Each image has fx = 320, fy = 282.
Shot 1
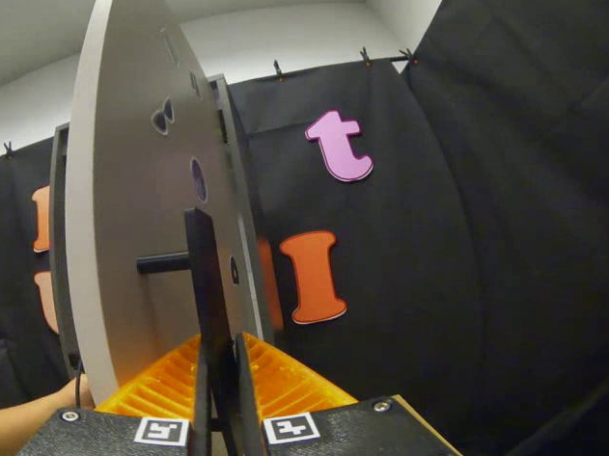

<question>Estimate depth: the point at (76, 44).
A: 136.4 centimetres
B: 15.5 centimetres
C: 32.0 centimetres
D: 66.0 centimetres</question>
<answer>A: 136.4 centimetres</answer>
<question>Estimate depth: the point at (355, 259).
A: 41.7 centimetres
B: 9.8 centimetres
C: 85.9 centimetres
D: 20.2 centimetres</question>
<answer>C: 85.9 centimetres</answer>
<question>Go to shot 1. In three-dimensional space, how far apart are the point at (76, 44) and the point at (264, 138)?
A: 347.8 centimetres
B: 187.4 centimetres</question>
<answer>B: 187.4 centimetres</answer>
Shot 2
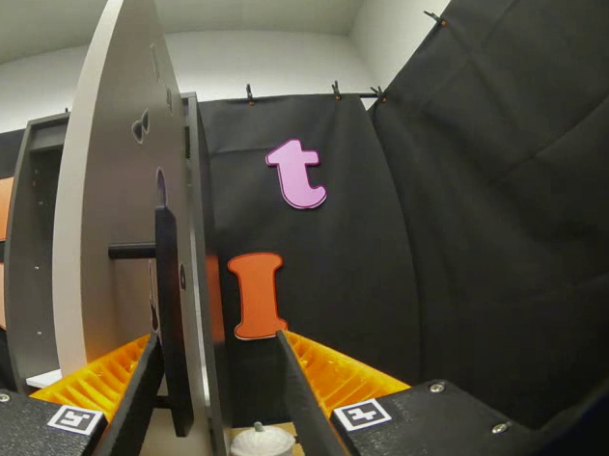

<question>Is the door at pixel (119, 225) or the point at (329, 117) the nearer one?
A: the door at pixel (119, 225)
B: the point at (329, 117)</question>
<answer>A: the door at pixel (119, 225)</answer>
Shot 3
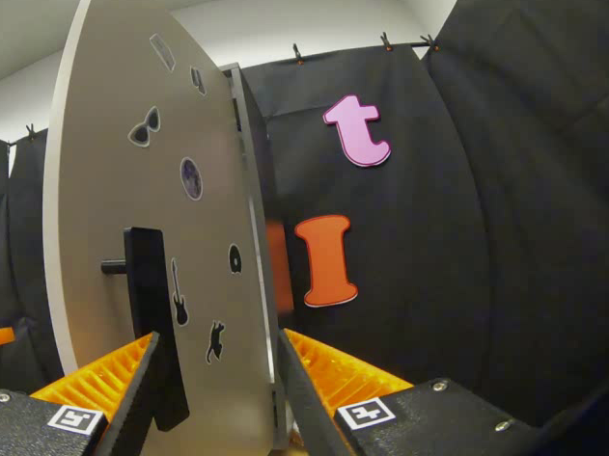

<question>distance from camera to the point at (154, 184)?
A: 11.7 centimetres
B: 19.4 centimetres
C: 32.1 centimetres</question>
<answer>B: 19.4 centimetres</answer>
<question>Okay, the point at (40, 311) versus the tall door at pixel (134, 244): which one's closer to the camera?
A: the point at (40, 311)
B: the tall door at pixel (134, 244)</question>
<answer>B: the tall door at pixel (134, 244)</answer>
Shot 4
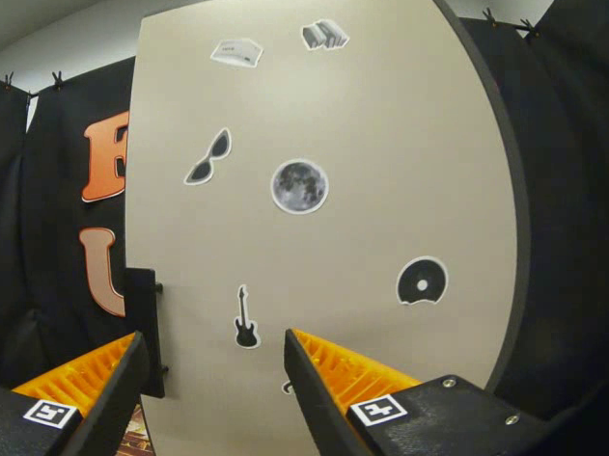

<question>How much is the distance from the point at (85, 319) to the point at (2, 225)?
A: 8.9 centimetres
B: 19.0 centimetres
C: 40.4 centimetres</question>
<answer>C: 40.4 centimetres</answer>
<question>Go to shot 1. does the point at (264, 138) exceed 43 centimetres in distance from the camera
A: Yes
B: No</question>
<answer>A: Yes</answer>
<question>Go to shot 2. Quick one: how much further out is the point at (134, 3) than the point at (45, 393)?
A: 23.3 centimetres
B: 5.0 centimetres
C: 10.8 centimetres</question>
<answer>C: 10.8 centimetres</answer>
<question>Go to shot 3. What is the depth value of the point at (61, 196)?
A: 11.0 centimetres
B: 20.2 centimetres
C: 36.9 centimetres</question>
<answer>A: 11.0 centimetres</answer>
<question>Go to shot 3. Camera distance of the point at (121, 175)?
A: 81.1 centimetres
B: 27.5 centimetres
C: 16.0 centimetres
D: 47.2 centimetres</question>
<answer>C: 16.0 centimetres</answer>
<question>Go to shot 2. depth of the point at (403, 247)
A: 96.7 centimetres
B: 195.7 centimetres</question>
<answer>A: 96.7 centimetres</answer>
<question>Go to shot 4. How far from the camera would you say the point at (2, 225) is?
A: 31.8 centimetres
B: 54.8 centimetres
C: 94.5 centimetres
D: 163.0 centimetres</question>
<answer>B: 54.8 centimetres</answer>
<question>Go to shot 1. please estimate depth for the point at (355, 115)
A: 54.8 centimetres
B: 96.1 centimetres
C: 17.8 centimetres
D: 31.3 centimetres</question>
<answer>B: 96.1 centimetres</answer>
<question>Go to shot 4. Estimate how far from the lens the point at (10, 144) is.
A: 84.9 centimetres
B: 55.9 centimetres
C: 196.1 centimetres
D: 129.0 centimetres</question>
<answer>B: 55.9 centimetres</answer>
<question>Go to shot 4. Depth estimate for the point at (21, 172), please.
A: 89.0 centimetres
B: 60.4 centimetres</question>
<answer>B: 60.4 centimetres</answer>
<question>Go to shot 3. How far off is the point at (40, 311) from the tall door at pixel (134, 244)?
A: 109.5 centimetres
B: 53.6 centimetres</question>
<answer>A: 109.5 centimetres</answer>
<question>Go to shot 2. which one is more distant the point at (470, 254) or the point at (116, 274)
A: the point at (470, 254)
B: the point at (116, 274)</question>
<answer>A: the point at (470, 254)</answer>
